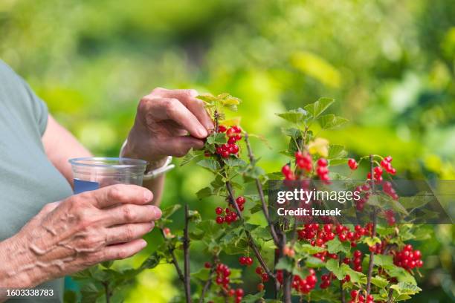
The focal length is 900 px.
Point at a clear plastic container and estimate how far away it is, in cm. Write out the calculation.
Location: (105, 172)
Edges: (73, 174), (145, 169)
Apparent size = √((145 − 73)² + (174 − 169)²) = 72 px
Actual size ≈ 8.8 cm
Depth = focal length × actual size / apparent size = 900 × 8.8 / 72 = 110.0 cm
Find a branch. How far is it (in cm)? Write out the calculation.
Location: (374, 226)
Edges: (368, 294), (372, 156)
Apparent size = √((372 − 368)² + (294 − 156)²) = 138 px
Actual size ≈ 15.4 cm
Depth = focal length × actual size / apparent size = 900 × 15.4 / 138 = 100.4 cm
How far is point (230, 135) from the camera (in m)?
1.01
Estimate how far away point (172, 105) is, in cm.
111.4
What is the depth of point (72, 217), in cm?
103.9
